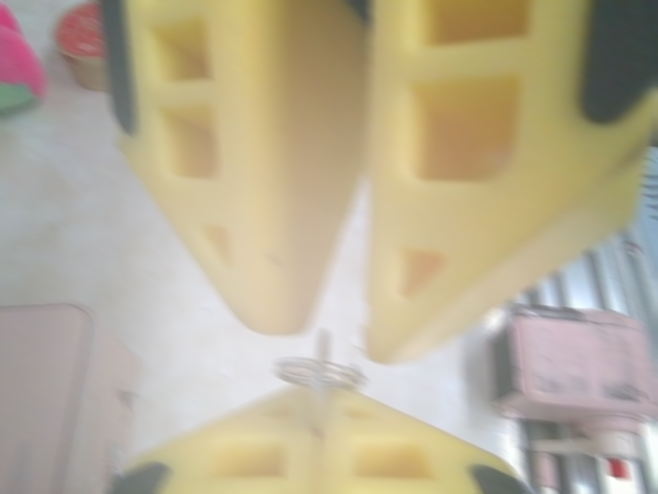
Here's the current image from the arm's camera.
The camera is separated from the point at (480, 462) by seven centimetres.
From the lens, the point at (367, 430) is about seven centimetres away.
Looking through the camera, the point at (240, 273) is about seven centimetres away.
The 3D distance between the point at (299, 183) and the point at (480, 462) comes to five centimetres.
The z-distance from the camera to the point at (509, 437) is thirty-one centimetres.
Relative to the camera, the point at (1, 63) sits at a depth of thirty-nine centimetres.
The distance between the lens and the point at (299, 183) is seven centimetres.
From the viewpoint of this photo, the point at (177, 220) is seven centimetres away.
